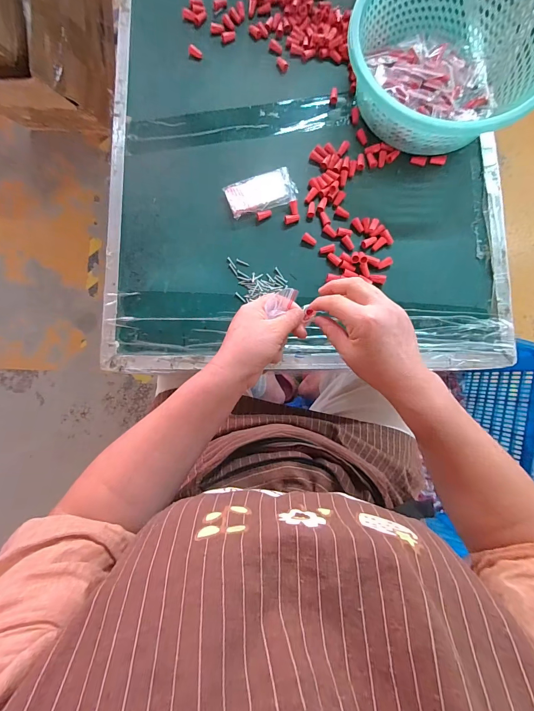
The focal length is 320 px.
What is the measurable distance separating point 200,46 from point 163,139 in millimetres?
181

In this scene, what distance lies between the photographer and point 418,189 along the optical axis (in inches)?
19.72

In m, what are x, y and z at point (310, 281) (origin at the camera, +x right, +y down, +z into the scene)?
(0.064, -0.114, 0.479)

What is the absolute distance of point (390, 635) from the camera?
176mm

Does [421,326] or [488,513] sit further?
[421,326]

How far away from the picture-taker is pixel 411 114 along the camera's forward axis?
0.427 m

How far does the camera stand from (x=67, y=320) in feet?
4.058

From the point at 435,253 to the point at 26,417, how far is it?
1403 mm

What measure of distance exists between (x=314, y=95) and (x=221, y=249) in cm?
30.4

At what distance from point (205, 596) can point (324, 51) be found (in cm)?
72.0

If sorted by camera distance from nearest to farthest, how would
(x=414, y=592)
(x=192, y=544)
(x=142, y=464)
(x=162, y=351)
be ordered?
(x=414, y=592) → (x=192, y=544) → (x=142, y=464) → (x=162, y=351)

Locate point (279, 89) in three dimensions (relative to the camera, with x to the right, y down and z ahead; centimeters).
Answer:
(2.0, -44.3, 51.2)

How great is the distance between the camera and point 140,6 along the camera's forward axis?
518mm

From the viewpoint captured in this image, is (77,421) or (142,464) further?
(77,421)

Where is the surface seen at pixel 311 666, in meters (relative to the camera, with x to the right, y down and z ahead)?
(0.021, 0.147, 0.164)

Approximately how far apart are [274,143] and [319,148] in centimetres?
7.1

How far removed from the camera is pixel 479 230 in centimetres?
49.1

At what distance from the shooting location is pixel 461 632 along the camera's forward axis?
0.184 metres

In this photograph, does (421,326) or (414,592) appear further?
(421,326)

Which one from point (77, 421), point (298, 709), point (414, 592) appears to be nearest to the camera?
point (298, 709)

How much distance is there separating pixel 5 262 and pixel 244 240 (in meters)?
1.280

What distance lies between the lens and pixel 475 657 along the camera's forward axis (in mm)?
176

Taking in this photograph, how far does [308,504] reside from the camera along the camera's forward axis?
256 millimetres
